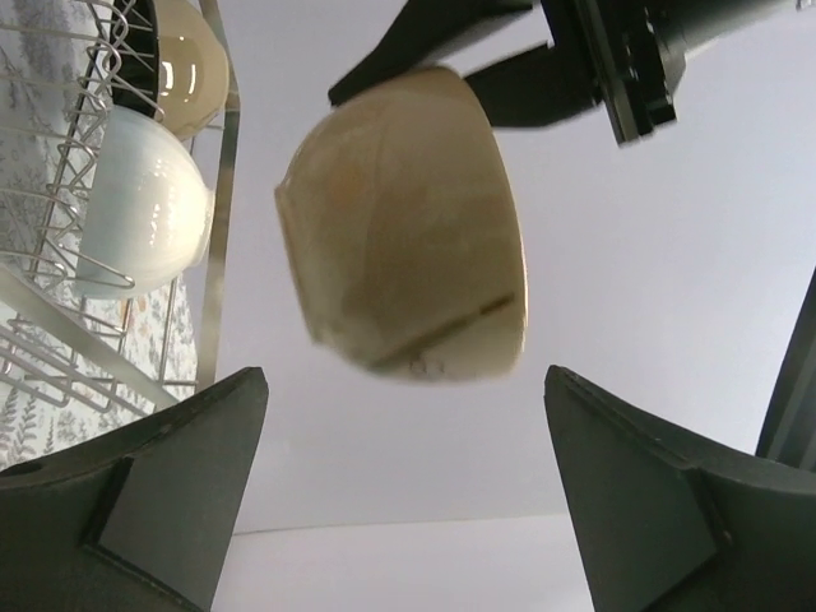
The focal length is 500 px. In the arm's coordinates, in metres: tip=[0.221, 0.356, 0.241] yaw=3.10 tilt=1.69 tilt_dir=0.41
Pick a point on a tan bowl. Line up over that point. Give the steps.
Tan bowl: at (194, 64)
Where the gripper would land: (403, 376)
Gap right in the picture ≈ -0.257 m
Gap up in the picture ≈ -0.093 m (as if seen from straight overhead; perspective puts the point's pixel above the landing spot)
Picture right, in the arm's axes = (cos(yaw), sin(yaw)) = (cos(3.10), sin(3.10)) = (-0.999, 0.042)
Picture up, in the arm's axes = (-sin(yaw), cos(yaw)) = (-0.042, -0.999)
Move = gap right · picture right + gap up · picture up = -0.257 · (-0.999, 0.042) + (-0.093) · (-0.042, -0.999) = (0.261, 0.082) m
Goal = tip + move = (0.221, 0.356) + (0.261, 0.082) = (0.482, 0.438) m
Distance to move = √(0.261² + 0.082²) = 0.274 m
Already lined up (within 0.02 m)? 0.274 ≥ 0.02, so no
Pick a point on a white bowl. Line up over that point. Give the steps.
White bowl: at (148, 222)
Where the gripper would land: (403, 376)
Gap right in the picture ≈ -0.158 m
Gap up in the picture ≈ -0.012 m (as if seen from straight overhead; perspective puts the point's pixel above the landing spot)
Picture right, in the arm's axes = (cos(yaw), sin(yaw)) = (cos(3.10), sin(3.10)) = (-0.999, 0.042)
Picture up, in the arm's axes = (-sin(yaw), cos(yaw)) = (-0.042, -0.999)
Move = gap right · picture right + gap up · picture up = -0.158 · (-0.999, 0.042) + (-0.012) · (-0.042, -0.999) = (0.158, 0.005) m
Goal = tip + move = (0.221, 0.356) + (0.158, 0.005) = (0.379, 0.361) m
Distance to move = √(0.158² + 0.005²) = 0.158 m
Already lined up (within 0.02 m)? 0.158 ≥ 0.02, so no
